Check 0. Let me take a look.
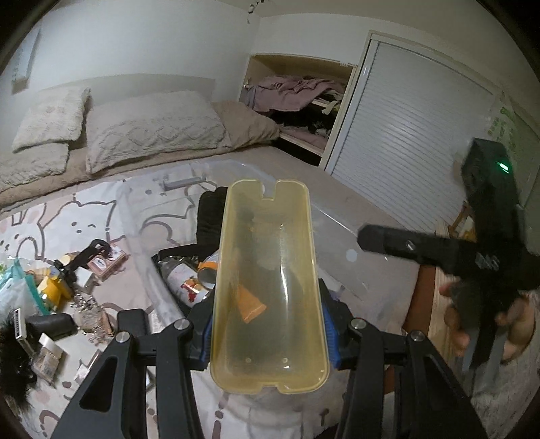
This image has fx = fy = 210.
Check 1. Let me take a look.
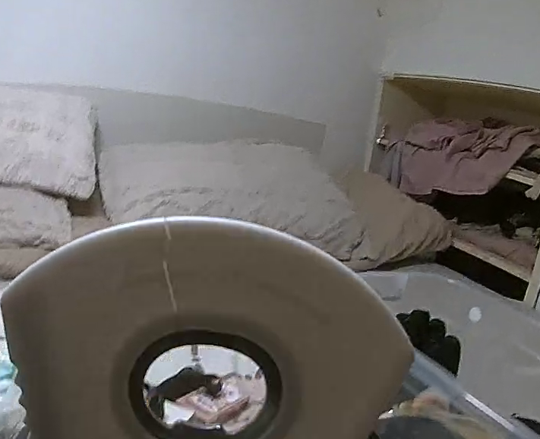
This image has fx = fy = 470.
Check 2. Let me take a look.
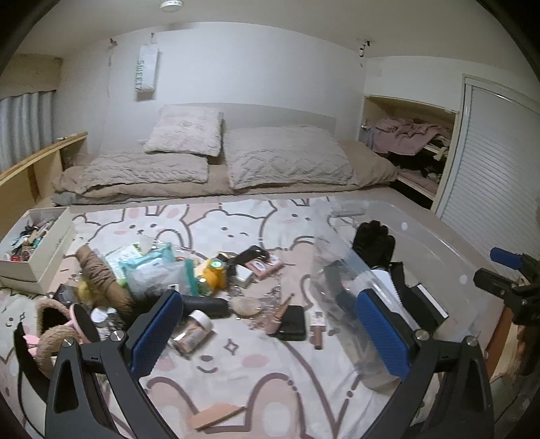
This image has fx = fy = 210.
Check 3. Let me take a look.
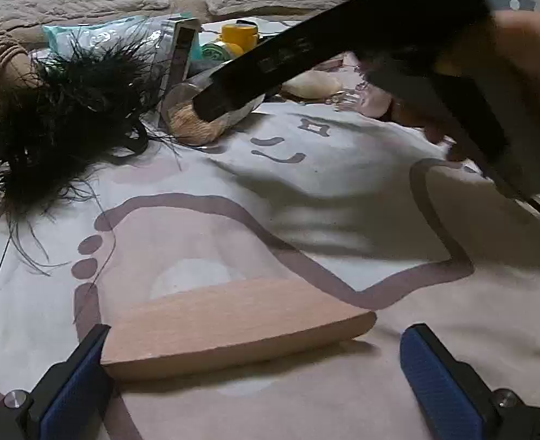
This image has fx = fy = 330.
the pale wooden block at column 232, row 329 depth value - 9.7 centimetres.
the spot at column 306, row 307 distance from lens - 10.5 centimetres.
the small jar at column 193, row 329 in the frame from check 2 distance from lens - 32.1 centimetres.
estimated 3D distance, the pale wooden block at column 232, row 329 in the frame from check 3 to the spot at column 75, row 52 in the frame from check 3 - 24.6 centimetres.
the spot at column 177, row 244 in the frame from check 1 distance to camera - 8.7 centimetres.
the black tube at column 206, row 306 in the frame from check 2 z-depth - 38.3 centimetres.
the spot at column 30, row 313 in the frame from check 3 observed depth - 10.6 centimetres.
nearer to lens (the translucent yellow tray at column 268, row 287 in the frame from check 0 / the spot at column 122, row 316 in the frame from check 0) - The translucent yellow tray at column 268, row 287 in the frame from check 0.
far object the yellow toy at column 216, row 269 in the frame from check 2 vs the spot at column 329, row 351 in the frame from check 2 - The yellow toy at column 216, row 269 in the frame from check 2.
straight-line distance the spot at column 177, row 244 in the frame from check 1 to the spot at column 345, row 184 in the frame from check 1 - 151.3 centimetres.
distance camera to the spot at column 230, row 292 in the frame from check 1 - 8.8 centimetres.
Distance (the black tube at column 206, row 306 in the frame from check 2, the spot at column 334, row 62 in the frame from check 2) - 159.0 centimetres.
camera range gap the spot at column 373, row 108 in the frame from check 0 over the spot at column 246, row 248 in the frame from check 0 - 59.6 centimetres.
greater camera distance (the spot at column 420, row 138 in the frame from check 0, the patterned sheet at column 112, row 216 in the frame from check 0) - The spot at column 420, row 138 in the frame from check 0.
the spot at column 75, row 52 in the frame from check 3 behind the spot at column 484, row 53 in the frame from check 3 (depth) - 11.1 centimetres.
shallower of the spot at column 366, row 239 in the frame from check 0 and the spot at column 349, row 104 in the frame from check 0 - The spot at column 366, row 239 in the frame from check 0.
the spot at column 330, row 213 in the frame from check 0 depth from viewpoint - 30.3 centimetres.
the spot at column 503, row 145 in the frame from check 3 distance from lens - 12.9 centimetres.
